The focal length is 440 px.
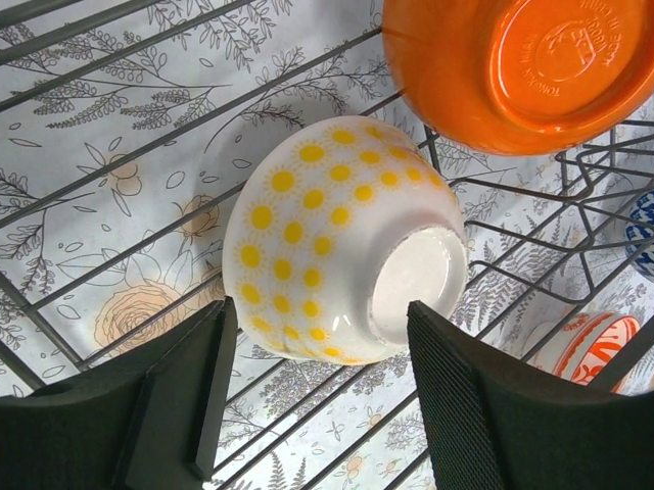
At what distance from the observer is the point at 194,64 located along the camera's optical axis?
7.04 inches

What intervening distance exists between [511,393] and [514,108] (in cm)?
11.6

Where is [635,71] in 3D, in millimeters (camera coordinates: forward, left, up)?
(142, -100, 56)

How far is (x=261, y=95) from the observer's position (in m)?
0.198

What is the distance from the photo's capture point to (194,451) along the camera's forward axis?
103 mm

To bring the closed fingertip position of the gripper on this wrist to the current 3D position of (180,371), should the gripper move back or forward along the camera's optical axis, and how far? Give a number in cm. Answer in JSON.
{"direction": "back", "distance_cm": 5.6}

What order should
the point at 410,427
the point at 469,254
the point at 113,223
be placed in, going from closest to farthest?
the point at 113,223 < the point at 469,254 < the point at 410,427

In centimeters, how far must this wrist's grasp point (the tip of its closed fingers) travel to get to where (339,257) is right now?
1.9

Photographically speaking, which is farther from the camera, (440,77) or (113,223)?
(113,223)

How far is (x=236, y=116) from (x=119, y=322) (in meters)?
0.105

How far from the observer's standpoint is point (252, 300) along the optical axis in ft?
0.572

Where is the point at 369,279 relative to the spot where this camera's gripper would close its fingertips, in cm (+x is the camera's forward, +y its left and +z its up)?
(0.9, -1.8, 0.8)

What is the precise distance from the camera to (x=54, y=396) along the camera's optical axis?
2.56 inches

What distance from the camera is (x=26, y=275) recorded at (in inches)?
6.65

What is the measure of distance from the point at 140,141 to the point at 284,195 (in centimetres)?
6.5

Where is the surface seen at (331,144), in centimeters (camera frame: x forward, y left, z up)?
(17.3, -0.2, 3.9)

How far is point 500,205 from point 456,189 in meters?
0.050

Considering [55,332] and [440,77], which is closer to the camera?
[440,77]

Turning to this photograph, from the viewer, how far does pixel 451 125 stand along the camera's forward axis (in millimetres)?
175

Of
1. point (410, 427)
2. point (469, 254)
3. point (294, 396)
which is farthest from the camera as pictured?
point (410, 427)

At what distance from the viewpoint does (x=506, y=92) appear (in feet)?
0.490

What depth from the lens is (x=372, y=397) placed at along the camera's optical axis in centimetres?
30.4

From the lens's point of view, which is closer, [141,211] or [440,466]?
[440,466]

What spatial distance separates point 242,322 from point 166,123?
0.088 meters

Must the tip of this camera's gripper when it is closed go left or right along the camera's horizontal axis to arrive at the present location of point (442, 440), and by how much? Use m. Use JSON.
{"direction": "right", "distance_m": 0.031}

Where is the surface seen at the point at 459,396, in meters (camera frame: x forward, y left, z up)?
(0.093, -0.028, -0.032)

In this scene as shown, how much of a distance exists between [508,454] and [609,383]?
7.93 inches
